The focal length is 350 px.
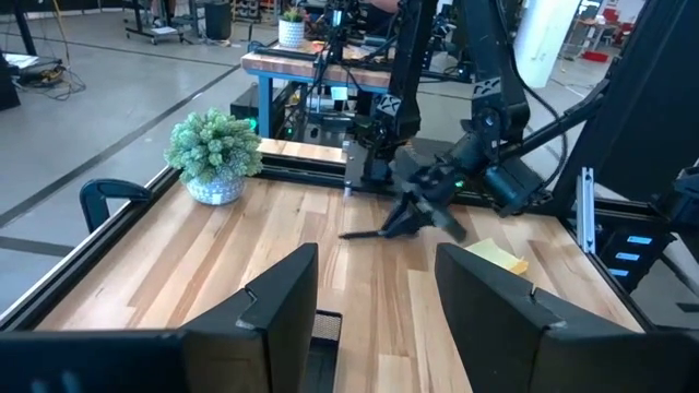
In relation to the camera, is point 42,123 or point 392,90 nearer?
point 392,90

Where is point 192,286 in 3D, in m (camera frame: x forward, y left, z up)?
(0.447, 0.202, -0.111)

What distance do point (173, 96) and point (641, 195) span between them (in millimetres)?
3800

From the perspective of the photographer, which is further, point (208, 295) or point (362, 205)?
point (362, 205)

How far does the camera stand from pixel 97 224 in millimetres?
551

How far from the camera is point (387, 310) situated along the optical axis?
1.485 ft

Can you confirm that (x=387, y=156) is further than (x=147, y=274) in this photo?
Yes

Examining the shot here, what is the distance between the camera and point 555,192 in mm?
683

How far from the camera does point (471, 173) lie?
1.682 feet

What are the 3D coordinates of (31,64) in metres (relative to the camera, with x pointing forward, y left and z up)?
(3.371, 3.087, 1.296)

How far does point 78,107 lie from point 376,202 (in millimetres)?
3479

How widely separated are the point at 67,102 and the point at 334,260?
3712 mm

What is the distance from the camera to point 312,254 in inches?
3.71

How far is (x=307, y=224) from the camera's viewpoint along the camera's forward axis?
0.587 meters

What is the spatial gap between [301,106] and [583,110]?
230.9 cm

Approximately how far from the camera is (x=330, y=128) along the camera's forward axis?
268.0 cm

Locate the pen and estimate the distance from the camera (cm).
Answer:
(362, 235), 57.4 cm

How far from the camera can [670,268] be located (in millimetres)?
2120
